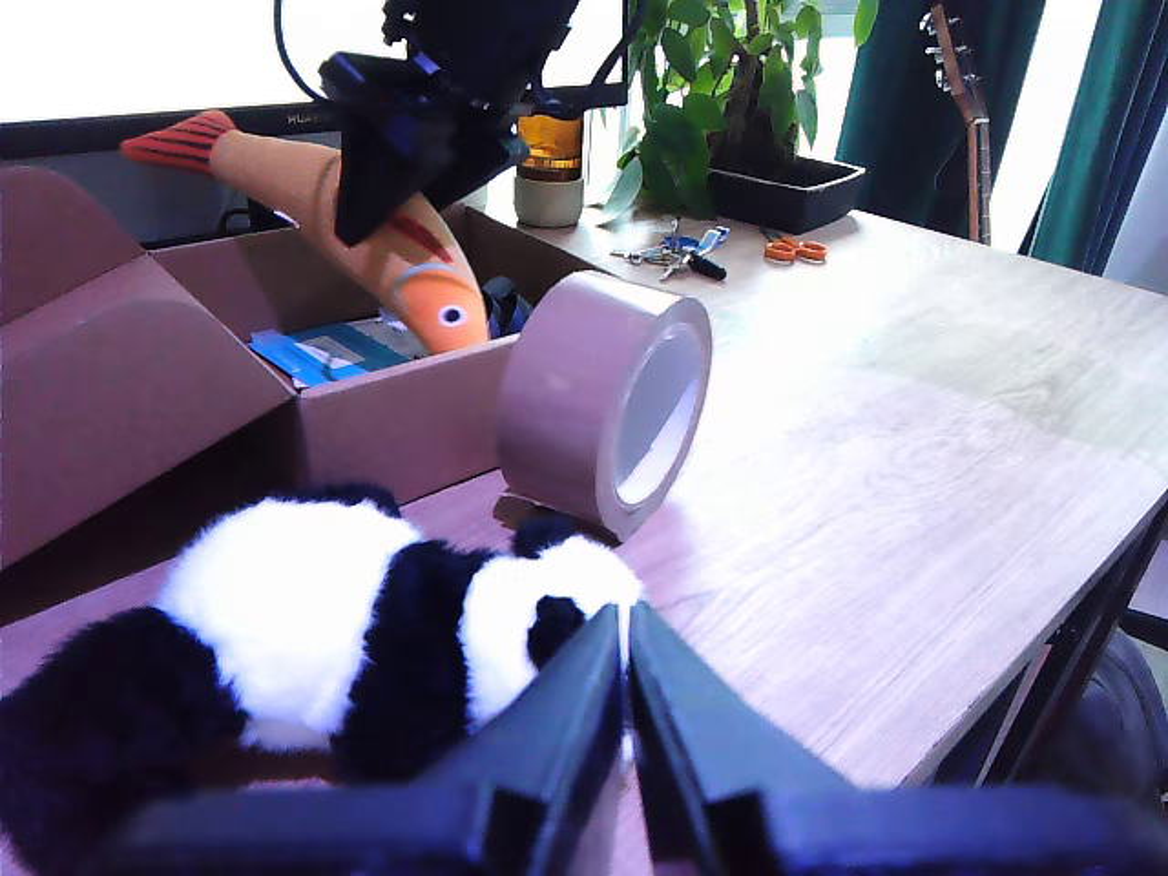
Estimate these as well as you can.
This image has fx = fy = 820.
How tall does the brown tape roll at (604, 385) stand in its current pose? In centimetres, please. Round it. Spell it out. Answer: eleven centimetres
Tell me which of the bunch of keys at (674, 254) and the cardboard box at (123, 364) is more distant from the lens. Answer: the bunch of keys
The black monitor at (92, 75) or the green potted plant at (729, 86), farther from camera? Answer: the green potted plant
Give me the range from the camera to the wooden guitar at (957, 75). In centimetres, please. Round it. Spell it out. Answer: one hundred centimetres
